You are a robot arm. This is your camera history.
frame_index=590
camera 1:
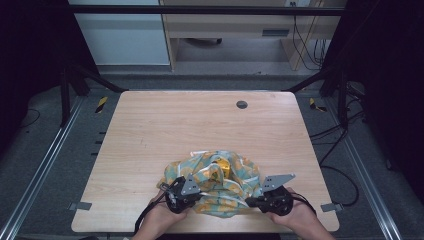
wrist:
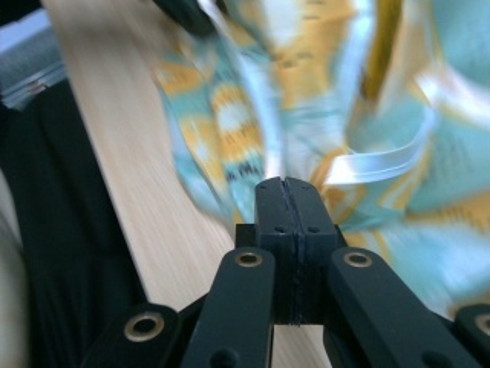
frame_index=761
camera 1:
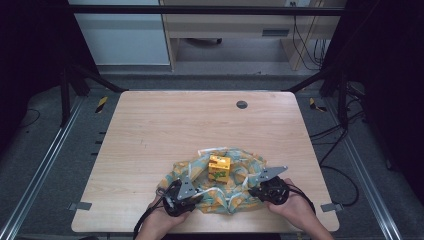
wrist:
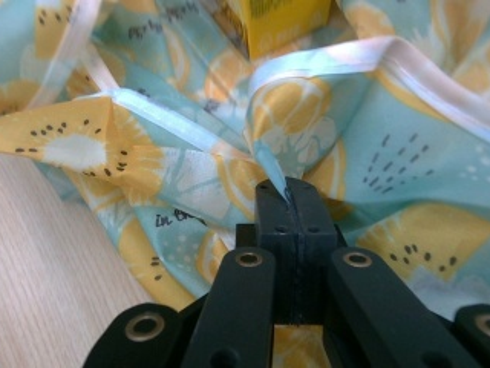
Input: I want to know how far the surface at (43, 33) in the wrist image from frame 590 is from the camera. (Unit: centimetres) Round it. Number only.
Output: 145
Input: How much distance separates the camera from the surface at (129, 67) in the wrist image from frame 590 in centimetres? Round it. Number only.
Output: 23
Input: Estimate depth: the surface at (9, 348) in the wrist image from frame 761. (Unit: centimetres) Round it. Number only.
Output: 12
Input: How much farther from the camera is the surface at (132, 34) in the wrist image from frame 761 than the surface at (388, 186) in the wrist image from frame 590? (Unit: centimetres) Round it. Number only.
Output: 4
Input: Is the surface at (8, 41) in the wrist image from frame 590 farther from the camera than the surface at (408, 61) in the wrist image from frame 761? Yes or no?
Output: yes
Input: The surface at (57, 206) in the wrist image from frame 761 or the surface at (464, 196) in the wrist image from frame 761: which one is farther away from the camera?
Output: surface at (57, 206) in the wrist image from frame 761
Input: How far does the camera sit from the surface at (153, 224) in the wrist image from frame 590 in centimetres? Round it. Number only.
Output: 17
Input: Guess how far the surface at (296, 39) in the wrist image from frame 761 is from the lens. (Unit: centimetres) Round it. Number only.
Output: 16
